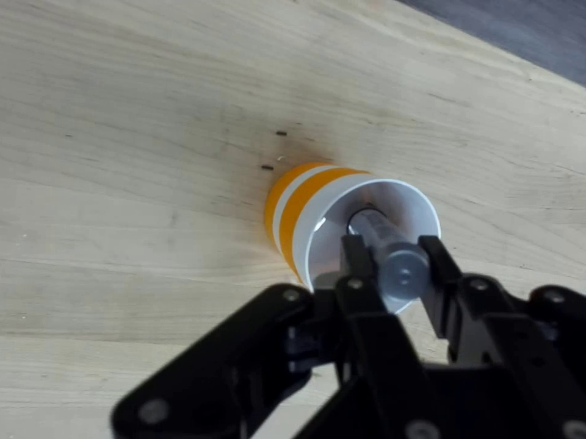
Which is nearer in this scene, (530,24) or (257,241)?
(257,241)

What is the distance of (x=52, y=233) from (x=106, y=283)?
1.50 inches

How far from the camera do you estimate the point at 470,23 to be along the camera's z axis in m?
1.278

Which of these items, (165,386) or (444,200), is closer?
(165,386)

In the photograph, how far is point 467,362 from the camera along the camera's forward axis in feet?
0.387

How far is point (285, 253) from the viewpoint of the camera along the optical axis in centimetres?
23.1

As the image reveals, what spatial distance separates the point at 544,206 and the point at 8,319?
0.372 m

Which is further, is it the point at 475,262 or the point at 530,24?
the point at 530,24

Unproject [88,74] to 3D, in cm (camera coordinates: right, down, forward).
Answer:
(-10.0, -7.2, 22.5)

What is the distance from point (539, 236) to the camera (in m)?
0.357

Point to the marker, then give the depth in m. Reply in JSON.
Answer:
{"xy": [403, 274], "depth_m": 0.150}

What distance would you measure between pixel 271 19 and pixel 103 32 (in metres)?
0.086

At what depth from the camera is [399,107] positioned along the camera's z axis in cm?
28.6

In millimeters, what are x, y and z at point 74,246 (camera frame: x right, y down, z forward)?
(-115, 14, 243)

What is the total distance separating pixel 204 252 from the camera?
26.7cm

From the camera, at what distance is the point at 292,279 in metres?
0.291

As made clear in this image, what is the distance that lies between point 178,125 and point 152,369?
146mm

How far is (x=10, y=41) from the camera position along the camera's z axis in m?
0.212
